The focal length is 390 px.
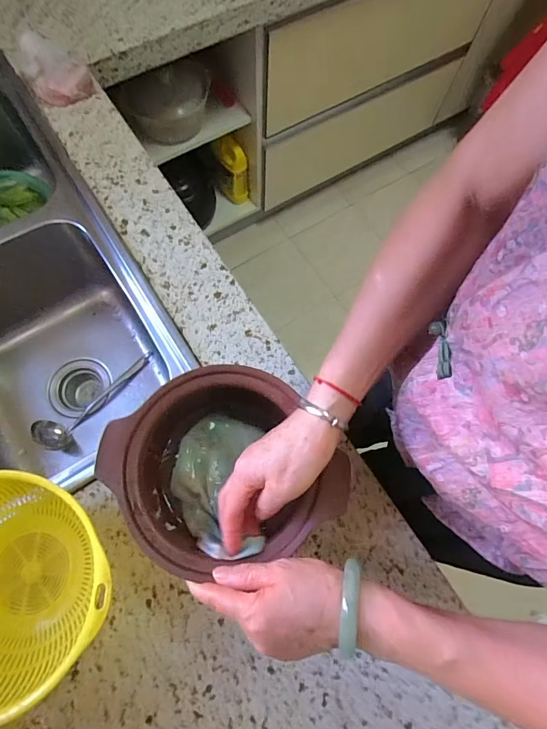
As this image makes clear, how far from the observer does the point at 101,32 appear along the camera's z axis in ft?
2.313

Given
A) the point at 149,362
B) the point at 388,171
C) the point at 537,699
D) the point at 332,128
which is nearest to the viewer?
the point at 537,699

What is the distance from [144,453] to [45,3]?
0.848 metres

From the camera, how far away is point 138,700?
0.418 m

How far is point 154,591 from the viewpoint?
1.472 ft

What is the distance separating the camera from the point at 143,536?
35.2cm

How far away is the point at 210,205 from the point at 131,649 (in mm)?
1259

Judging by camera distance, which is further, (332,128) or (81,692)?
(332,128)

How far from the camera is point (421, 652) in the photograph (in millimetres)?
267

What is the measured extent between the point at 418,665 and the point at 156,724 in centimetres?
31.5

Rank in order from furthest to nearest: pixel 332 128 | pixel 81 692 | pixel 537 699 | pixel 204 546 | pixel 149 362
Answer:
pixel 332 128 → pixel 149 362 → pixel 81 692 → pixel 204 546 → pixel 537 699

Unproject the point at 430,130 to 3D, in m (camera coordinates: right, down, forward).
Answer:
(0.630, -0.943, 1.580)

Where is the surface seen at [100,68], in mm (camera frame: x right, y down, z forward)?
(-308, -529, 700)

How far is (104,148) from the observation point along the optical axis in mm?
628

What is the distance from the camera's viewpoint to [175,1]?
28.44 inches

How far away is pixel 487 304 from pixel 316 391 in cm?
13.7

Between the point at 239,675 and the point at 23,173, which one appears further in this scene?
the point at 23,173

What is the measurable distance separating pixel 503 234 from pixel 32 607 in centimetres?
56.2

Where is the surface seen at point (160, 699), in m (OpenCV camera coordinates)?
(-0.120, 0.357, 0.419)

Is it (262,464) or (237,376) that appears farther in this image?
(237,376)

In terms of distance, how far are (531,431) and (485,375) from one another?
3.8 centimetres

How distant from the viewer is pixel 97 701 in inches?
16.35

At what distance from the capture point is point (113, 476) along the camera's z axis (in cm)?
36.3
